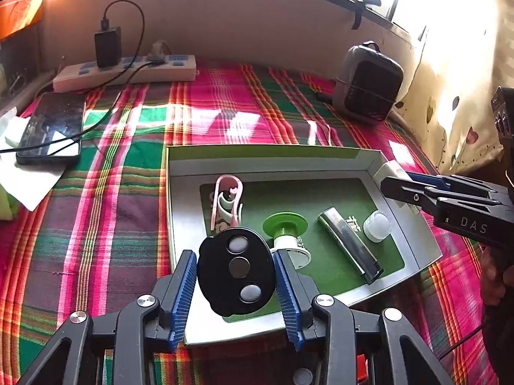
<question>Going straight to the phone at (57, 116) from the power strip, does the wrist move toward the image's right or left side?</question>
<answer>Left.</answer>
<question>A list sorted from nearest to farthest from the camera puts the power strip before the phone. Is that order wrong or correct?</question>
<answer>Wrong.</answer>
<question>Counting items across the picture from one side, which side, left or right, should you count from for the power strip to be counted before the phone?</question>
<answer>Right.</answer>
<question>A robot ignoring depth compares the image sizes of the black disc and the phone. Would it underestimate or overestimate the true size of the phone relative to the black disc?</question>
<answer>Underestimate.</answer>
